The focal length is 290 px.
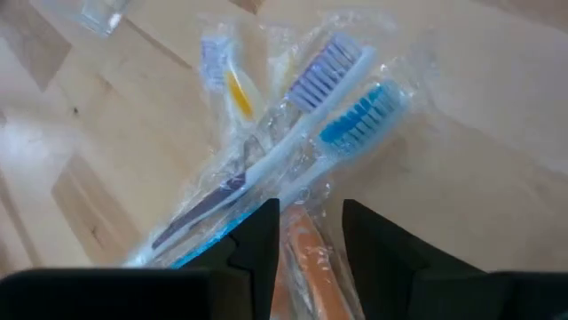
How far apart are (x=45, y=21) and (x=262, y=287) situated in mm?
317

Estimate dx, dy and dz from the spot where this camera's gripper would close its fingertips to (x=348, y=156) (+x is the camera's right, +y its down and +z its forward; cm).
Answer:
(1.6, -2.0, 1.1)

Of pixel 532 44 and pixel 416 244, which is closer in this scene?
pixel 416 244

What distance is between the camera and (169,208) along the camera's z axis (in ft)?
0.514

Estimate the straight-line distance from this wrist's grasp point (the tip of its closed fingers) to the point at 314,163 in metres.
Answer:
0.021

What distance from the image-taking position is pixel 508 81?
103mm

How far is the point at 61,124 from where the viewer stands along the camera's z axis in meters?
0.215

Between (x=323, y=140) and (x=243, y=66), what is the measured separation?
66 mm

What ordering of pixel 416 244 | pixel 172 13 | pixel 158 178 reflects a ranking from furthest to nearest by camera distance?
1. pixel 172 13
2. pixel 158 178
3. pixel 416 244

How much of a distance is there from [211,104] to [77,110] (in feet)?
0.407

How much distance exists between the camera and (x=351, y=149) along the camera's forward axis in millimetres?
118

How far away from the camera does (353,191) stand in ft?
0.388

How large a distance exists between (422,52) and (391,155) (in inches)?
1.75

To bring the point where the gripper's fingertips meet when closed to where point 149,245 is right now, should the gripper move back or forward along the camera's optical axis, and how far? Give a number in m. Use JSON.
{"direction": "forward", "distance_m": 0.042}

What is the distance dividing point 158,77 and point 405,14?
0.143 metres

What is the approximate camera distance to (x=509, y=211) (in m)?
0.096

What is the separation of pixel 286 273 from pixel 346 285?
0.080 feet

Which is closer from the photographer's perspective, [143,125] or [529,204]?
[529,204]

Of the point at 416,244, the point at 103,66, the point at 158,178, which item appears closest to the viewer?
the point at 416,244

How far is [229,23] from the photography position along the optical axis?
164 millimetres

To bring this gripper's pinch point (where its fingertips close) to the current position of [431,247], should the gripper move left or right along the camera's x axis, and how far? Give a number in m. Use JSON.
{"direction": "right", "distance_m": 0.024}

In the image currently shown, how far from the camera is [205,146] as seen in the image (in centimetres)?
15.4

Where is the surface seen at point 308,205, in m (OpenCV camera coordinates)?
(0.010, 0.019, 0.122)

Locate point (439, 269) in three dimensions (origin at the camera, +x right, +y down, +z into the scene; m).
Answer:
(0.031, 0.022, 0.057)

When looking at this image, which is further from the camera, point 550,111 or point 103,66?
point 103,66

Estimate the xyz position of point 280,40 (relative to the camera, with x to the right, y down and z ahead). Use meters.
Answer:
(-0.002, -0.061, 0.147)

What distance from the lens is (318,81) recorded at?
0.117 meters
